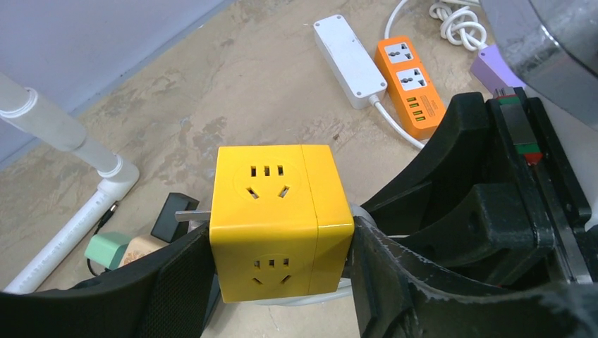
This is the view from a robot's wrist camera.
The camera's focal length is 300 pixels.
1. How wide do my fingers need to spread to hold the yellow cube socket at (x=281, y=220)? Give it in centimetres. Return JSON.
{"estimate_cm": 5.7}
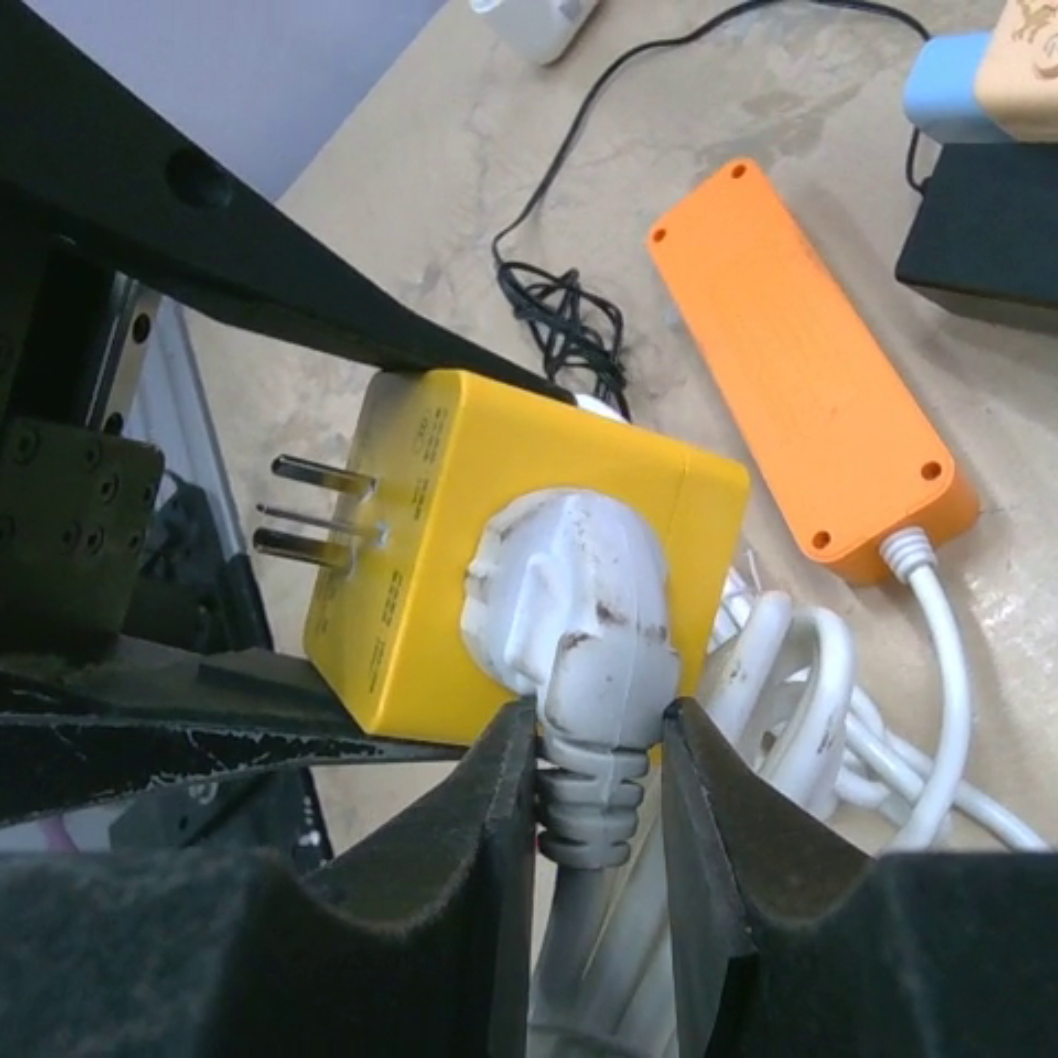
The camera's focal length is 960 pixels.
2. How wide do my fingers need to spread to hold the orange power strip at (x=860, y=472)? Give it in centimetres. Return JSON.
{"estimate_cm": 5.0}
